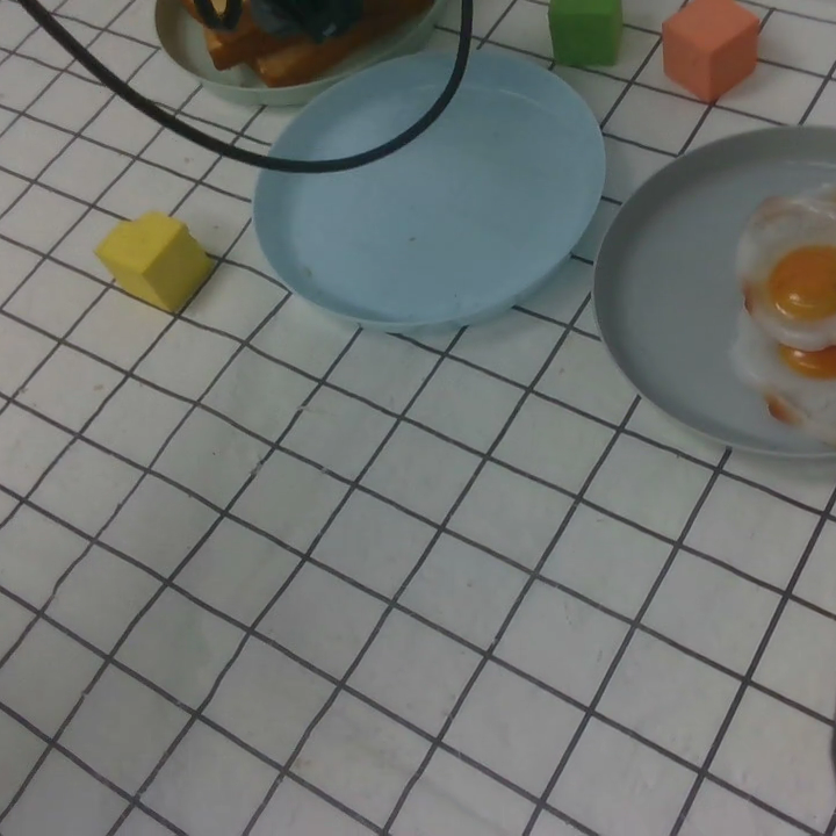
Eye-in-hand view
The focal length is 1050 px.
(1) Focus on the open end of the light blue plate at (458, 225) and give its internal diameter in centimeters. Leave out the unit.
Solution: 16.8
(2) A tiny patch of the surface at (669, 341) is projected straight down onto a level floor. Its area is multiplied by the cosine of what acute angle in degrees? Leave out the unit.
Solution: 1
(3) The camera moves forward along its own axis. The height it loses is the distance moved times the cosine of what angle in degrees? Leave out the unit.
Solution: 33
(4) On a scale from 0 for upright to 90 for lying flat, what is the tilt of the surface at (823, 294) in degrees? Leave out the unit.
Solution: 82
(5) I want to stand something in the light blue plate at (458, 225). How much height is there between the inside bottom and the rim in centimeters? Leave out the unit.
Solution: 1.6
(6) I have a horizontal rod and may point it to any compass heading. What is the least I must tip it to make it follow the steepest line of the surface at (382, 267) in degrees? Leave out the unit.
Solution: 0
